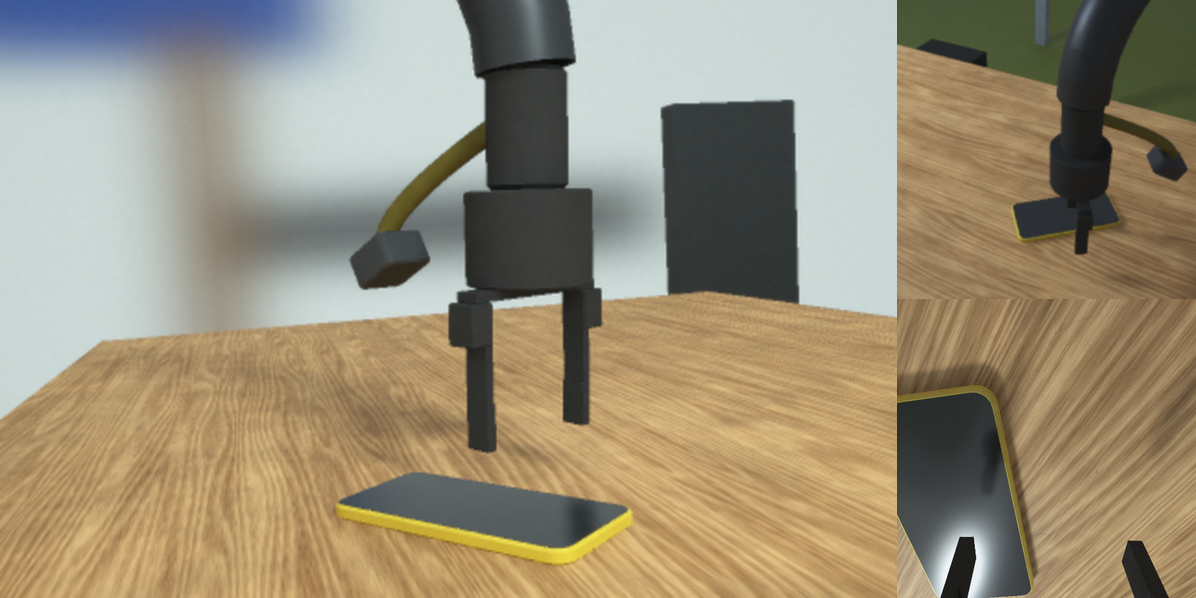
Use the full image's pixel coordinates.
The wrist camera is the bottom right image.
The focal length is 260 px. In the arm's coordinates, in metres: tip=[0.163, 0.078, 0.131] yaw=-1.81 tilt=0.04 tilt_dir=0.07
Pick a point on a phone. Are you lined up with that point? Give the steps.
Phone: pixel (950, 483)
Where the gripper would land: (1047, 505)
Gap right in the picture ~ -0.055 m
Gap up in the picture ~ 0.020 m
Picture right, in the arm's axes = (cos(yaw), sin(yaw)) = (cos(-1.81), sin(-1.81)) = (-0.237, -0.972)
Picture up, in the arm's axes = (-sin(yaw), cos(yaw)) = (0.972, -0.237)
Move = gap right * picture right + gap up * picture up = -0.055 * (-0.237, -0.972) + 0.020 * (0.972, -0.237) = (0.032, 0.049) m
New position = tip + move = (0.163, 0.078) + (0.032, 0.049) = (0.195, 0.127) m
Length of the move = sqrt(0.032**2 + 0.049**2) = 0.059 m
Lined up (within 0.02 m)? 0.059 >= 0.02, so no
